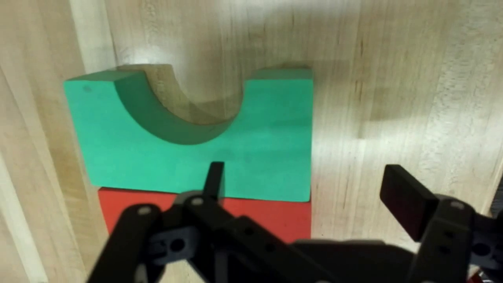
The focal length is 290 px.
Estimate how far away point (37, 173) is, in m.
0.261
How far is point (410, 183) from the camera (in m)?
0.134
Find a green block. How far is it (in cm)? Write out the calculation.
Pixel: (189, 165)
Edges: (76, 135), (311, 135)
Size in pixels = 311 - 76 = 235 px
Actual size: about 15.0 cm
Distance from the camera = focal length * actual size / size in pixels = 290 * 15.0 / 235 = 18.5 cm
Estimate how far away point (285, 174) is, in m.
0.173
